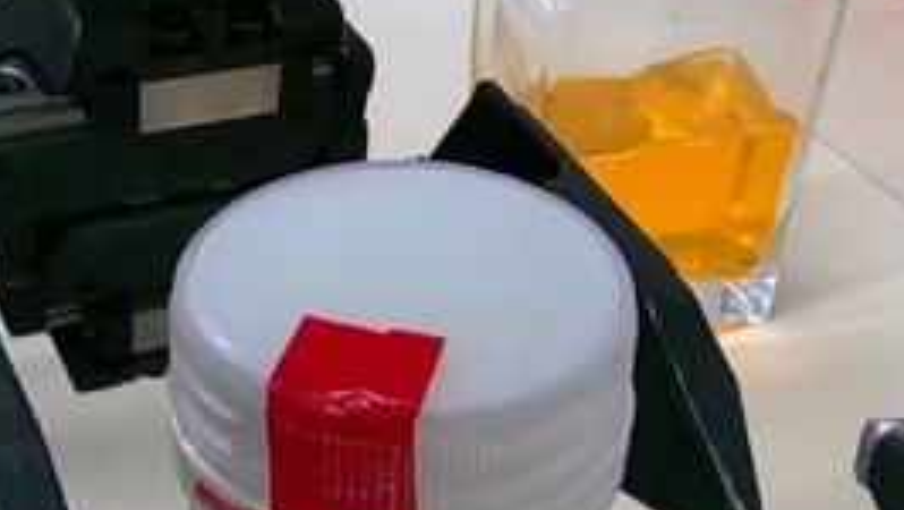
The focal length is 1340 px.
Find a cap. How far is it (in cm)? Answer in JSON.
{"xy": [355, 423], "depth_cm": 8.5}
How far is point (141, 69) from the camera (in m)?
0.169
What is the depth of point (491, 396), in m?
0.086
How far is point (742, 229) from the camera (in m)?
0.391
